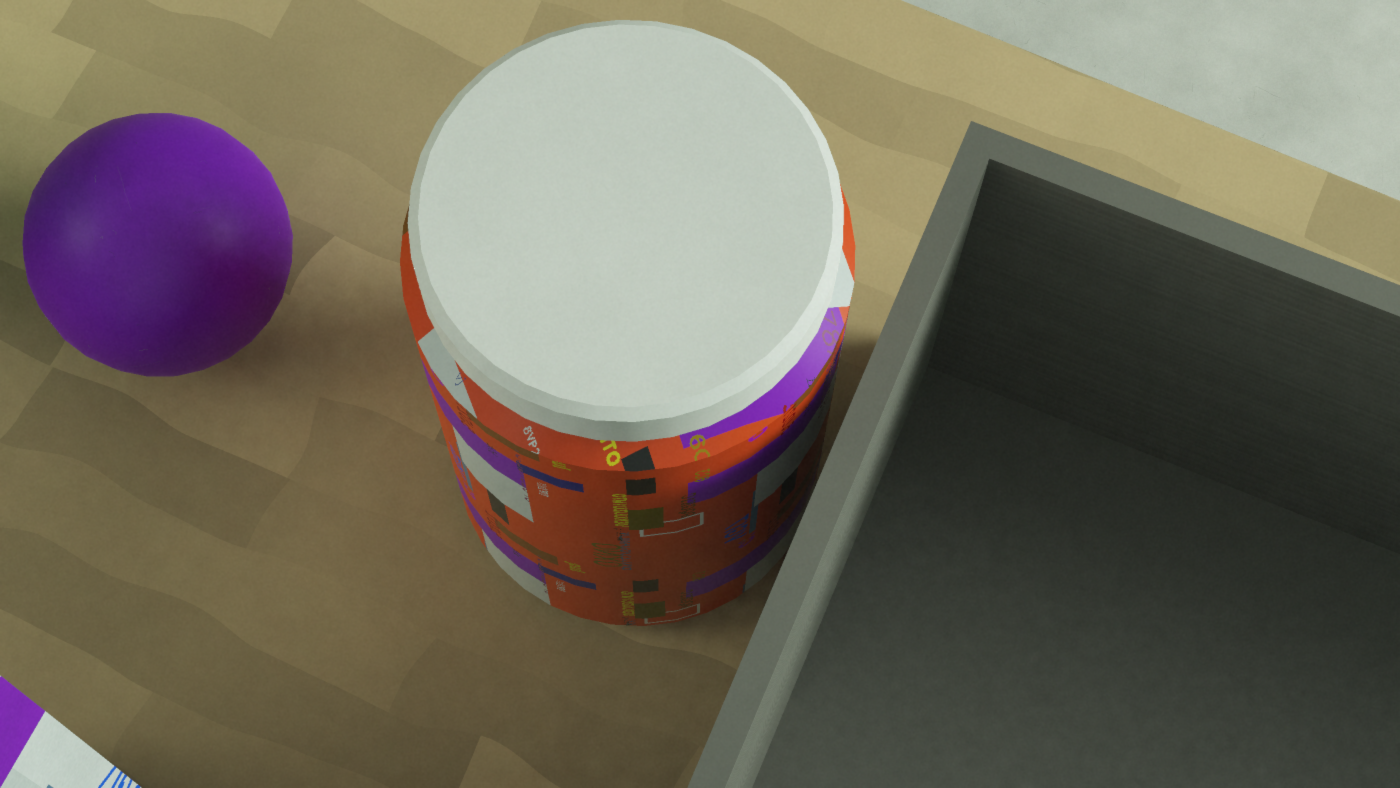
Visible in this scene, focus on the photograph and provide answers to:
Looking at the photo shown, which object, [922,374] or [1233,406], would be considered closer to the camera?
[1233,406]

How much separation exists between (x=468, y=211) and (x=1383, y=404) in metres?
0.189

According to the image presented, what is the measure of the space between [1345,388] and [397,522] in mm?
213

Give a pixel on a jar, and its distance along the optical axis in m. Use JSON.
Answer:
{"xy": [630, 314], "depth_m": 0.413}

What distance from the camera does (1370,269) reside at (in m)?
0.573

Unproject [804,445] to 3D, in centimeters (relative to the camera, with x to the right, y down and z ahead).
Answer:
(2.0, 1.0, 46.9)

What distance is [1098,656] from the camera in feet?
1.767

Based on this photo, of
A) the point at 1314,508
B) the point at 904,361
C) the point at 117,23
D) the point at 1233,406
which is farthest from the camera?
the point at 117,23

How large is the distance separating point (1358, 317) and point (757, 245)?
0.386ft

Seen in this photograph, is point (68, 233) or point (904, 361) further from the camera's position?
point (68, 233)

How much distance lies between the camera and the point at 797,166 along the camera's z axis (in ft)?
1.386

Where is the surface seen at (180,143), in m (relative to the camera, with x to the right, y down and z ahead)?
(-0.113, -0.054, 0.521)

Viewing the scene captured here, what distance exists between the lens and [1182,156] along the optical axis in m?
0.582

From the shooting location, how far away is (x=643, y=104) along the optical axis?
42.6 centimetres

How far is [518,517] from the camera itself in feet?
1.567

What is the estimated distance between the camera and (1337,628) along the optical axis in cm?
54.1

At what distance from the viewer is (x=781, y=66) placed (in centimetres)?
58.9

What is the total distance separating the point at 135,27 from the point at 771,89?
22.6 centimetres
